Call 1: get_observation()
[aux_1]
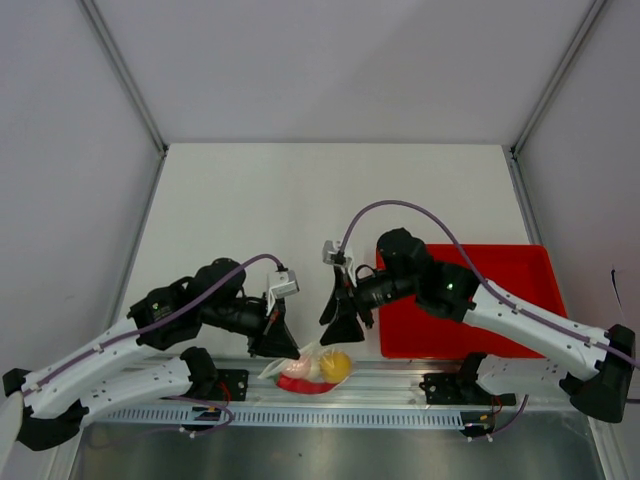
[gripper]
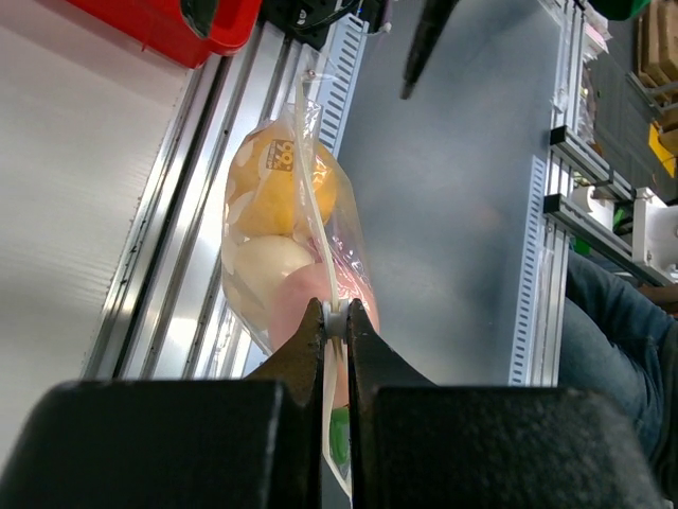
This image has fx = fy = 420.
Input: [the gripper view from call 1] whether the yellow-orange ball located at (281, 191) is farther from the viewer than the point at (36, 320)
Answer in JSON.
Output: {"value": false}
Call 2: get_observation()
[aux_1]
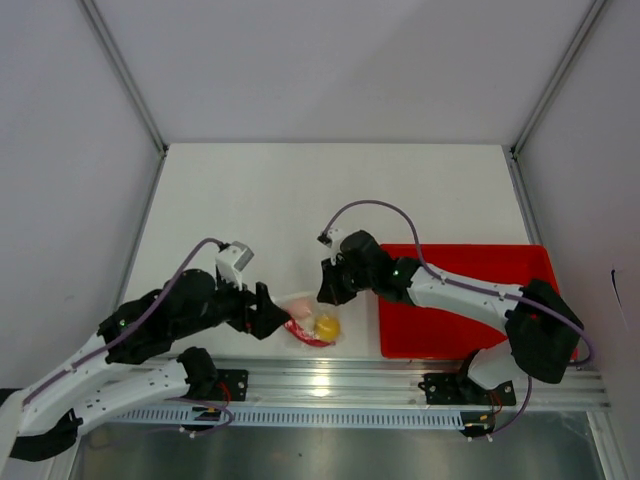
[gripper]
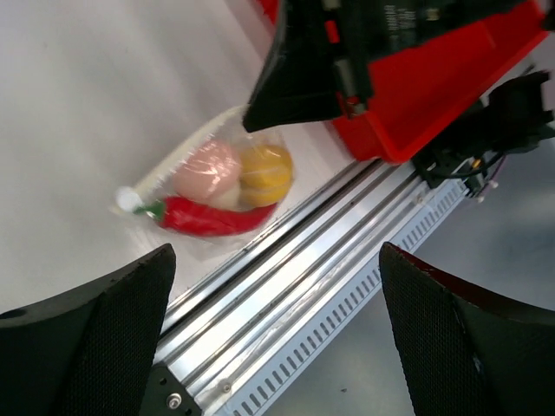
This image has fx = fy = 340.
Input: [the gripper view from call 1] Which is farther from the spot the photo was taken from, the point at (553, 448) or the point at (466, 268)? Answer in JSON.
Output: {"value": "point at (466, 268)"}
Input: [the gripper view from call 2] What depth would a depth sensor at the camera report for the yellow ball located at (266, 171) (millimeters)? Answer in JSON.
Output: {"value_mm": 291}
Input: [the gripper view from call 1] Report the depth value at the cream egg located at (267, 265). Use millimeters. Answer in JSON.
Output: {"value_mm": 181}
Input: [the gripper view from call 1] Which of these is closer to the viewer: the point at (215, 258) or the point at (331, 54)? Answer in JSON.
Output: {"value": "point at (215, 258)"}
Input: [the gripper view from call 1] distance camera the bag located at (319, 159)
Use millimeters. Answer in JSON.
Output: {"value_mm": 195}
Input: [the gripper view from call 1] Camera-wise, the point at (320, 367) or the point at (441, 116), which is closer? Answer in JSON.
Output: {"value": "point at (320, 367)"}
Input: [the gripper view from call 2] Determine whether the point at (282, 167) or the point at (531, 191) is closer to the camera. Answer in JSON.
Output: {"value": "point at (282, 167)"}
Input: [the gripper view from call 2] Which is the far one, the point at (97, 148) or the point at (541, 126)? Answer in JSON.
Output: {"value": "point at (541, 126)"}
